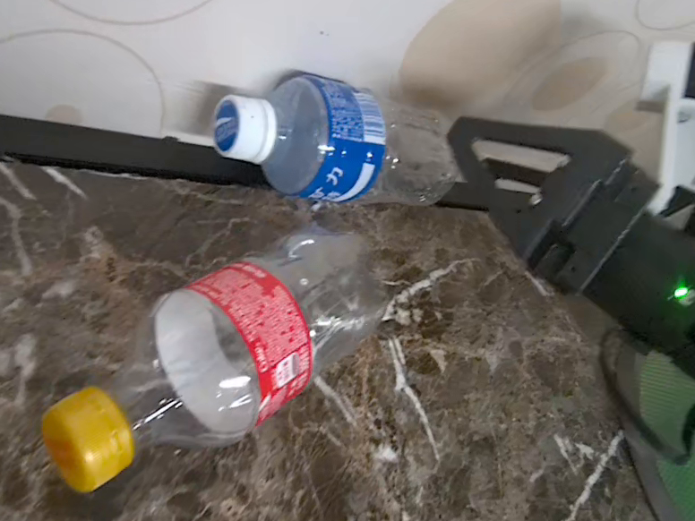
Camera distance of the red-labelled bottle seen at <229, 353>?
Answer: 220 mm
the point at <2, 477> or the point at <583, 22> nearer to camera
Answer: The point at <2, 477>
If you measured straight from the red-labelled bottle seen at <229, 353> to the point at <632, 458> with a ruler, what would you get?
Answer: 378 mm
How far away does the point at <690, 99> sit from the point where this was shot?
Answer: 321 mm
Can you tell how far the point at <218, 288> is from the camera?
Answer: 234 mm
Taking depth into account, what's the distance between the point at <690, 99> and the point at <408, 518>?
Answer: 251 mm
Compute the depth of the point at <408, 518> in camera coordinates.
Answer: 311 mm
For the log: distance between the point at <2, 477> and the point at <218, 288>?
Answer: 98 mm
